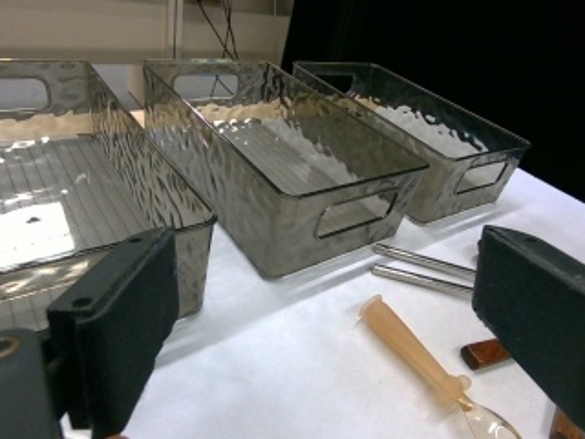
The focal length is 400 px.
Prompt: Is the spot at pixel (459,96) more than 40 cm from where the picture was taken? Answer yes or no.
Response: Yes

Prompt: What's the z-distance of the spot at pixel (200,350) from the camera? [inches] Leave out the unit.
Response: 9.3

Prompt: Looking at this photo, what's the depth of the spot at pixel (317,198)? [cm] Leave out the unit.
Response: 26.1

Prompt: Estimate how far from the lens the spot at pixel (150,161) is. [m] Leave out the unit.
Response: 0.281

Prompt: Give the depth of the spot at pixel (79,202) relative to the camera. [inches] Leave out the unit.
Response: 12.5

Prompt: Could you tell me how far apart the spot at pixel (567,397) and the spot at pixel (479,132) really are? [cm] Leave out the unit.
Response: 46.6

